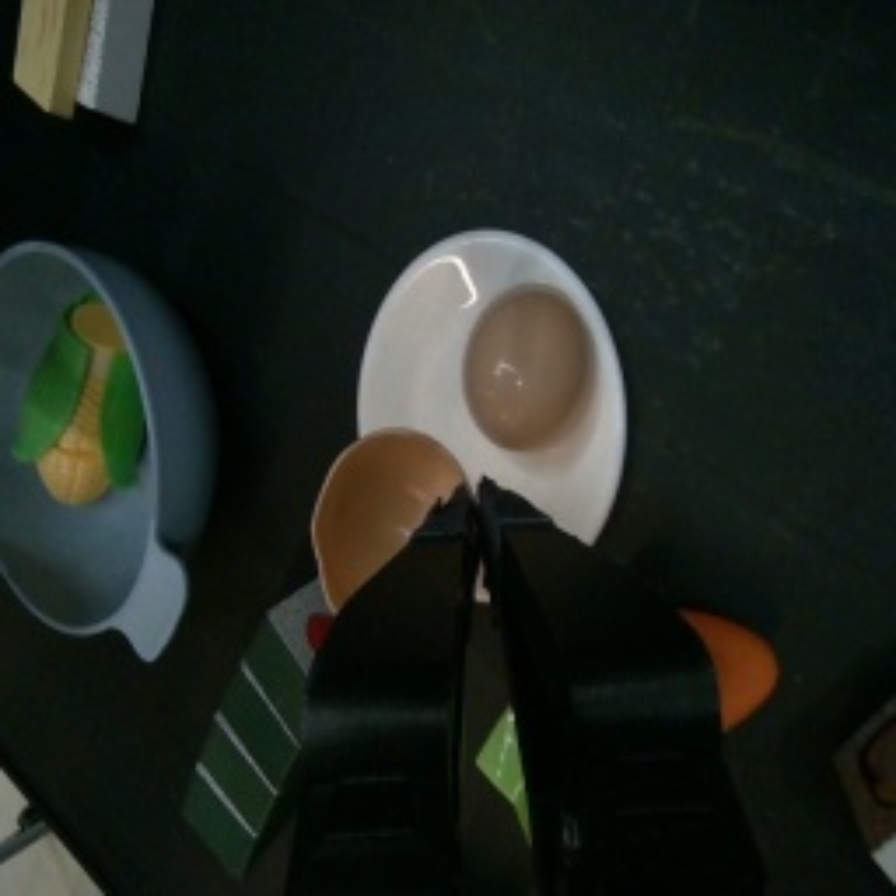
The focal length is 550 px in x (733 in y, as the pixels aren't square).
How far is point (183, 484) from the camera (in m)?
0.23
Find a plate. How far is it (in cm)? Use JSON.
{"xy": [411, 369], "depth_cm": 20.8}
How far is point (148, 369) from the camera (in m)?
0.22
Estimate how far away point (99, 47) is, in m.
0.25
